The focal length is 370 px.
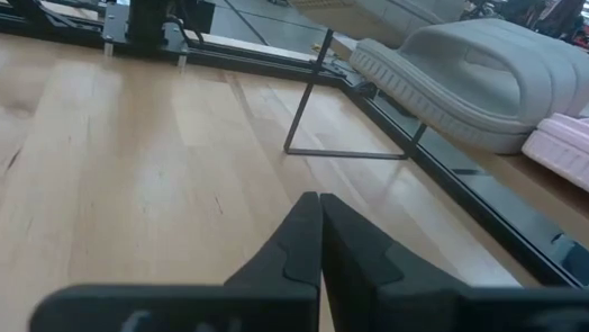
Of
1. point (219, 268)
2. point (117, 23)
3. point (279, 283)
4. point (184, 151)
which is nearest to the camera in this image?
point (279, 283)

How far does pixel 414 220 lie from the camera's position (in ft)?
1.37

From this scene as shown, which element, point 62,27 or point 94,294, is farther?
point 62,27

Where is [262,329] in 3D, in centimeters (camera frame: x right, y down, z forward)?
(-0.3, 1.5, 3.4)

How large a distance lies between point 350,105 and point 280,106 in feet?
0.55

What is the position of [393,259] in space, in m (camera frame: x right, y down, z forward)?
(0.018, 0.017, 0.068)

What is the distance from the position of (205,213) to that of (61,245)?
0.11m

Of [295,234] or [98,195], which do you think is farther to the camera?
[98,195]

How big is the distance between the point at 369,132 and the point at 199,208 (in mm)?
354

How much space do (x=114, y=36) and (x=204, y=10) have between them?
6.278 feet

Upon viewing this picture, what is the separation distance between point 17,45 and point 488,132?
1.798 ft

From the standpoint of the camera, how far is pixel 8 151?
29.2 centimetres

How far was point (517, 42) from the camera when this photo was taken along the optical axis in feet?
0.74

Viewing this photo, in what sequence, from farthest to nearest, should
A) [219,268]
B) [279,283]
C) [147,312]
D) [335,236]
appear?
[219,268] > [335,236] > [279,283] > [147,312]

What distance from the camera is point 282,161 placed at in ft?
1.40

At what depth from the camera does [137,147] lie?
0.36 metres

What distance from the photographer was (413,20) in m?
0.26

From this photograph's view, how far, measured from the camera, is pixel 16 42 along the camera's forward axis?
452 mm

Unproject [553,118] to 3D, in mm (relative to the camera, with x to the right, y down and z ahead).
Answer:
(137, -25, 196)

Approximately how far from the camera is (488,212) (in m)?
0.45

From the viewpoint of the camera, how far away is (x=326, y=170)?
44.4 cm

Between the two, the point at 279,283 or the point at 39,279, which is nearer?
the point at 279,283

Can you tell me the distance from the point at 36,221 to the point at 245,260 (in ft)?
0.50
